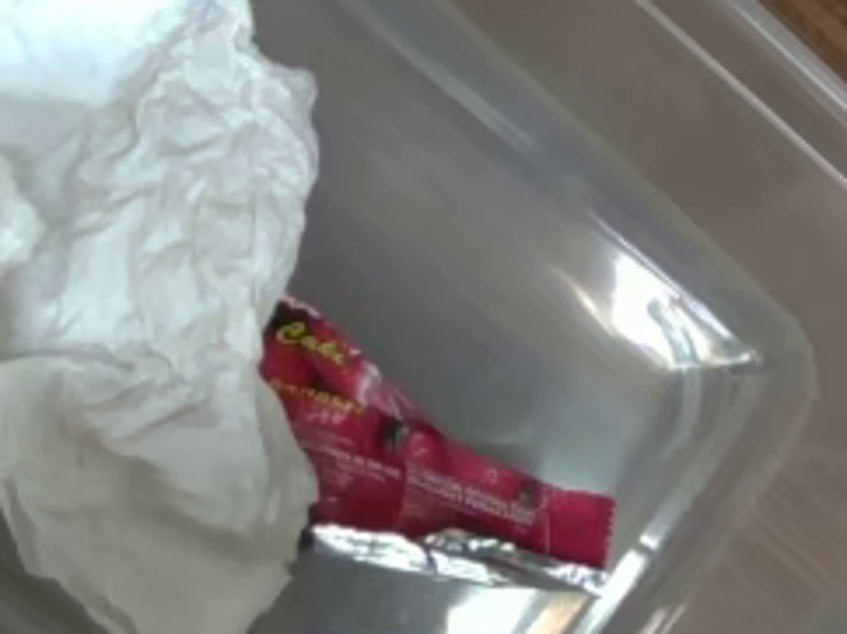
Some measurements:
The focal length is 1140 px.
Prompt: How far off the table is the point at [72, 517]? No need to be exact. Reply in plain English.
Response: Measured up from the table, the point at [72, 517] is at 3 centimetres.

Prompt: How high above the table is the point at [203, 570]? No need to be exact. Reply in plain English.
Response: Relative to the table, the height of the point at [203, 570] is 4 centimetres.

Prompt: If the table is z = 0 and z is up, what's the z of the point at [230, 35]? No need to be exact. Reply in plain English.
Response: Relative to the table, the height of the point at [230, 35] is 5 centimetres.

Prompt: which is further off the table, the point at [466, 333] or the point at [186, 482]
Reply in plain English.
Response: Of the point at [466, 333] and the point at [186, 482], the point at [186, 482] is higher.

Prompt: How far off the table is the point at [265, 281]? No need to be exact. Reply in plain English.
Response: Relative to the table, the height of the point at [265, 281] is 5 centimetres.

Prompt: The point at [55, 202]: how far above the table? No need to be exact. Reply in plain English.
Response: Relative to the table, the height of the point at [55, 202] is 3 centimetres.

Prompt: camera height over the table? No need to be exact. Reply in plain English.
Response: The camera is 29 centimetres above the table.

